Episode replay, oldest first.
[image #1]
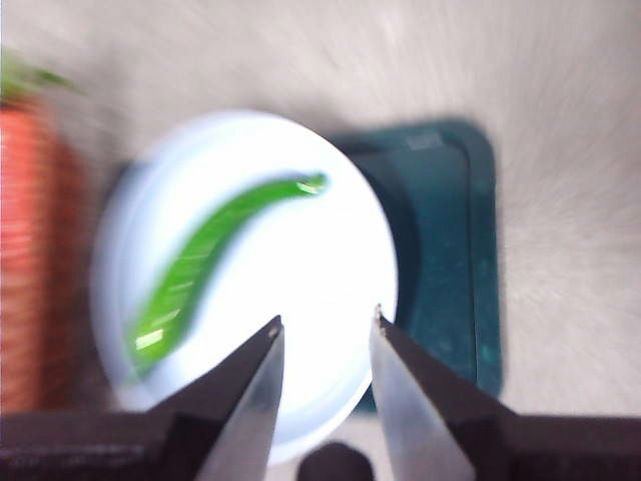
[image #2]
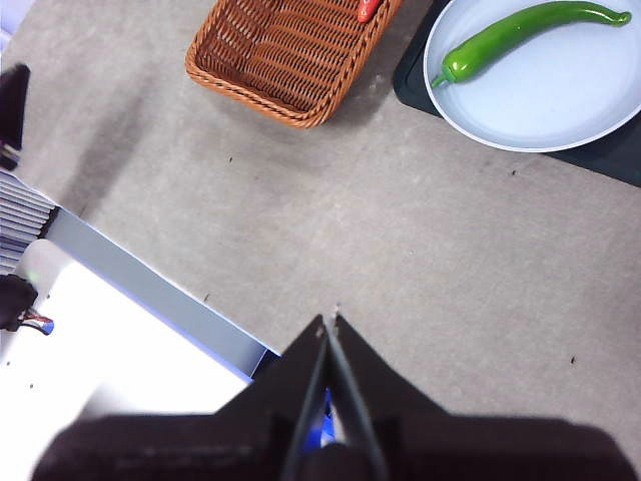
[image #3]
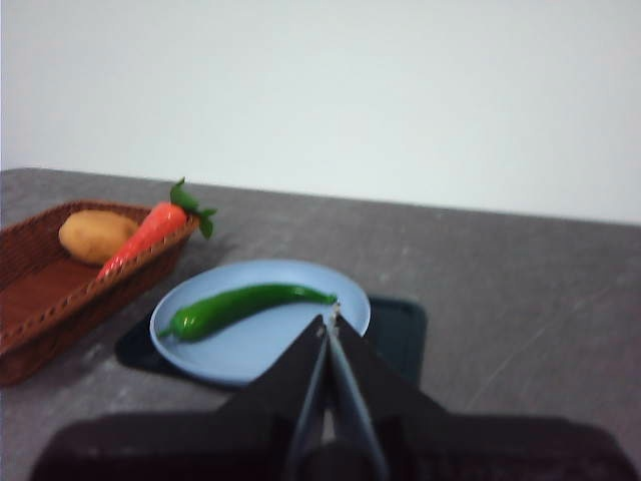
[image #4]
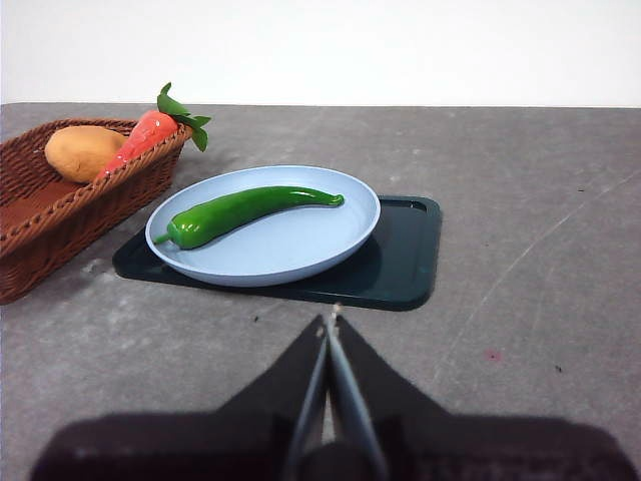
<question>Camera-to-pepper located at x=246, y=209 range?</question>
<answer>40.8 cm.</answer>
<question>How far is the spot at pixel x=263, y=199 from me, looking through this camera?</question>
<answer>41.8 cm.</answer>
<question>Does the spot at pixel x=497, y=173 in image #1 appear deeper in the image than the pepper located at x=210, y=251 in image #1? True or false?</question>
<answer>False.</answer>
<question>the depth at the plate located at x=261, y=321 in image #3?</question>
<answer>44.0 cm.</answer>
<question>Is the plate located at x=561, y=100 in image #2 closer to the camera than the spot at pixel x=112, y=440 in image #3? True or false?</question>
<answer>False.</answer>
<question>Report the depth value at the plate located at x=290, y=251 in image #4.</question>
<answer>37.5 cm.</answer>
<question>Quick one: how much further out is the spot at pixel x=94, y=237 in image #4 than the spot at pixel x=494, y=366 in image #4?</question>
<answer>14.4 cm.</answer>
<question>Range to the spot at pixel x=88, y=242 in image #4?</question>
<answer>40.7 cm.</answer>
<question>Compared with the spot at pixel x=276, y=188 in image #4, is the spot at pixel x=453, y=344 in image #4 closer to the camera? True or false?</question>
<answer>True.</answer>
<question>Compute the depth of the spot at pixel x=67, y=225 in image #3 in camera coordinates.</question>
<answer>50.2 cm.</answer>
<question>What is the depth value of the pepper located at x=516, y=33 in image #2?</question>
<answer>40.7 cm.</answer>
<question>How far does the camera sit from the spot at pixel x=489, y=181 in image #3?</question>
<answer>71.2 cm.</answer>
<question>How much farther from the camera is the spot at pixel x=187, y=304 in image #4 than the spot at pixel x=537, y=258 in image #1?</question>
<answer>11.1 cm.</answer>
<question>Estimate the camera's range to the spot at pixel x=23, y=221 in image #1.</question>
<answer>28.4 cm.</answer>
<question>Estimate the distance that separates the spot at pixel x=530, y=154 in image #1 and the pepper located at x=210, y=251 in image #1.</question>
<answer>18.6 cm.</answer>
